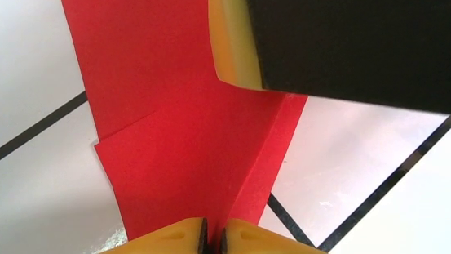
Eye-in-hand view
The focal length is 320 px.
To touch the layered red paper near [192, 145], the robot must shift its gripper 0.8 cm left, 0.8 cm up and 3.5 cm forward.
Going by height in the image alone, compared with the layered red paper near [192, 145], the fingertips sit lower.
